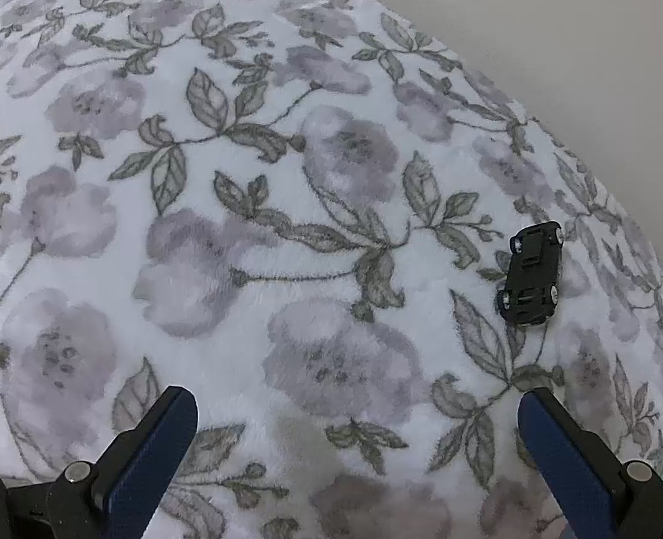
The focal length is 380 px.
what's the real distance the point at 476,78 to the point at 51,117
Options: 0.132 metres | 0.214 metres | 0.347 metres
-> 0.347 metres
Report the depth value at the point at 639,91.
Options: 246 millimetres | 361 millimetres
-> 246 millimetres
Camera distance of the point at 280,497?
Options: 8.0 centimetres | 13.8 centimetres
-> 13.8 centimetres
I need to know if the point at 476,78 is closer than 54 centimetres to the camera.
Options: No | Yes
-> Yes
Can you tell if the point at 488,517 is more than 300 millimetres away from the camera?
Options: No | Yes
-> No
